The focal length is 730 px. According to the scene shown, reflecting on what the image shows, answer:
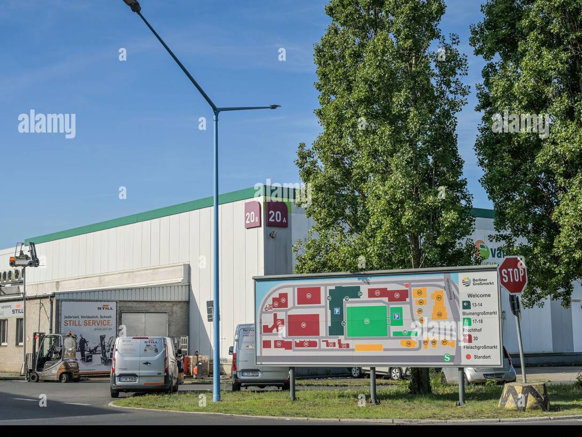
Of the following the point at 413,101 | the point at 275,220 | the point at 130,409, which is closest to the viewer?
the point at 130,409

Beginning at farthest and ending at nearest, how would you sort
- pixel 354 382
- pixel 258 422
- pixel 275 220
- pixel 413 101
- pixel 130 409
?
pixel 275 220, pixel 354 382, pixel 413 101, pixel 130 409, pixel 258 422

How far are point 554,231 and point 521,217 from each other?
1.25 metres

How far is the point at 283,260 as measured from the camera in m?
37.7

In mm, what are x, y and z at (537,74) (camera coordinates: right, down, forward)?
(7503, -4382, 22257)

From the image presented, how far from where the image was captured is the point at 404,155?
21805 mm

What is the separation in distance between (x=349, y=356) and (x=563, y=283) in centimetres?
800

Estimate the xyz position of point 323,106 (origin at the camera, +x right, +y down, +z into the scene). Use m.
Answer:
(1.11, -3.81, 24.87)

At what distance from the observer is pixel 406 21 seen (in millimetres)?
22681

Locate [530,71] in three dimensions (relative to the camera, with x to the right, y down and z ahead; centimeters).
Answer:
(729, -449, 2229)

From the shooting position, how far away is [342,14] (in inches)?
951

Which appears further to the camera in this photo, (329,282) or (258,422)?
(329,282)

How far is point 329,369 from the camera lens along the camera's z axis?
38.3 meters

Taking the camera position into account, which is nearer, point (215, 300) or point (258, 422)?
point (258, 422)

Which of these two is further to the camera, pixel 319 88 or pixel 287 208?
pixel 287 208

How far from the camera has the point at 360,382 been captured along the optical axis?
2888 cm

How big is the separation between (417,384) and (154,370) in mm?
8136

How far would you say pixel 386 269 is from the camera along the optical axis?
21878mm

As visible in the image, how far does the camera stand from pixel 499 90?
74.9 ft

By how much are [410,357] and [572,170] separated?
26.4 ft

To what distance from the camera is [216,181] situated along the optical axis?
22.3m

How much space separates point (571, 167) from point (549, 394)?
674 cm

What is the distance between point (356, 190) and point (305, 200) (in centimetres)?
188
